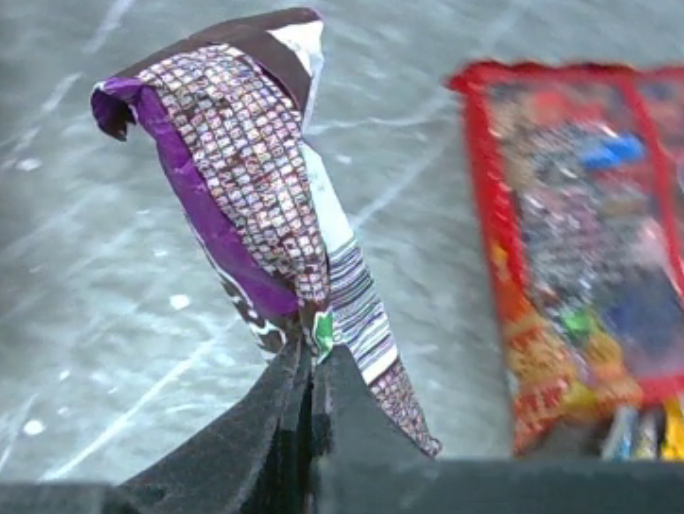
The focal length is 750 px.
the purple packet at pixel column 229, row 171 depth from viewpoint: 128 millimetres
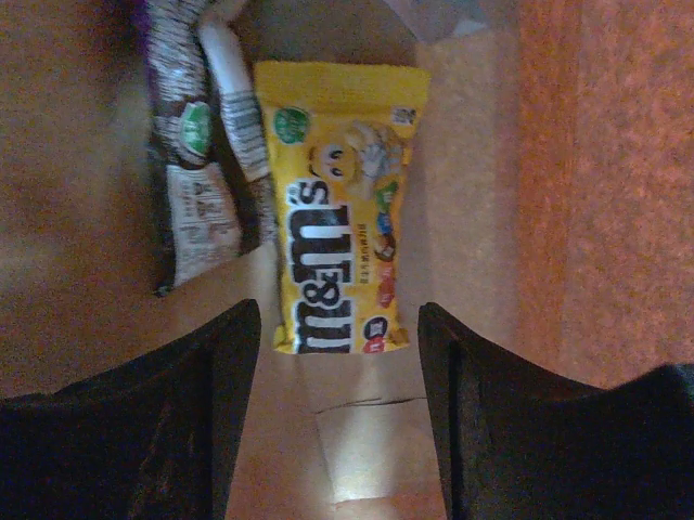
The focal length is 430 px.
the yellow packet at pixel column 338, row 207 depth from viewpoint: 167 millimetres
